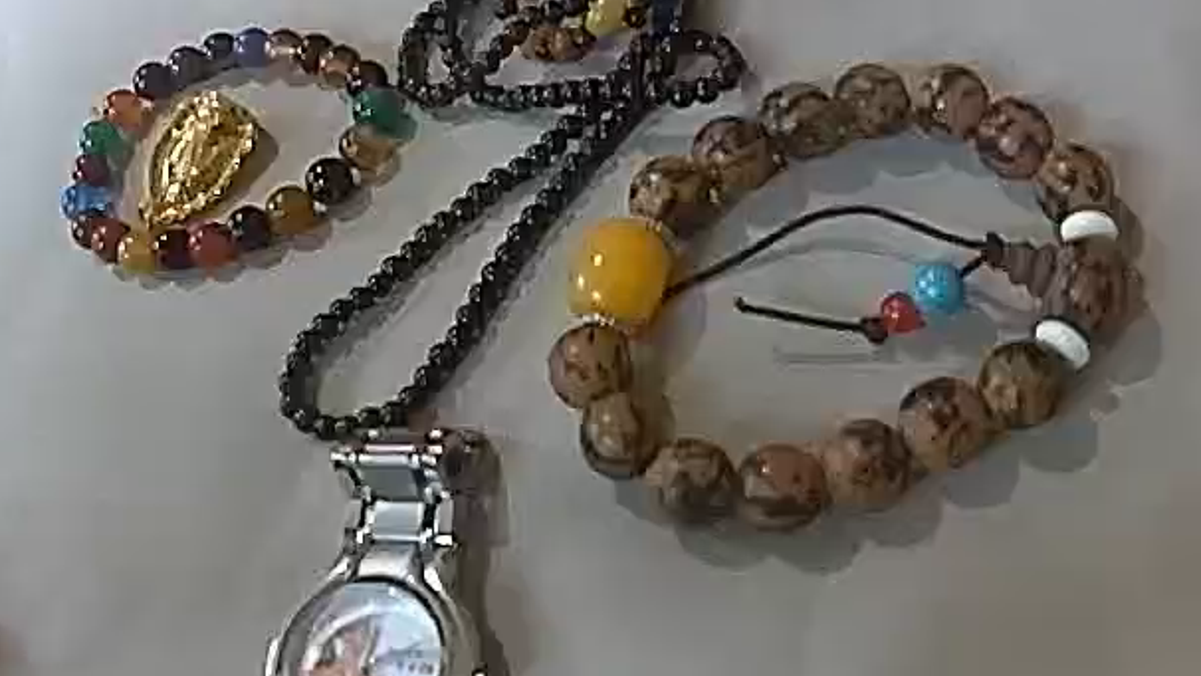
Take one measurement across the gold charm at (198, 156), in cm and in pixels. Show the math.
Real size ~ 2.7 cm
Edges: (163, 227), (228, 97)
Apparent size = sqrt((228 - 163)**2 + (227 - 97)**2) = 145 px
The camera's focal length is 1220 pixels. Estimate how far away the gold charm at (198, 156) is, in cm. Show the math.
Depth = focal length * real size / apparent size = 1220 * 2.7 / 145 = 22.7 cm
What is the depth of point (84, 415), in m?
0.206
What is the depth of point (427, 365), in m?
0.179
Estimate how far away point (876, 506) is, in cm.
14.6
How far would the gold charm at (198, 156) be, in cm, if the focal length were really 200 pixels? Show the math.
Depth = focal length * real size / apparent size = 200 * 2.7 / 145 = 3.7 cm
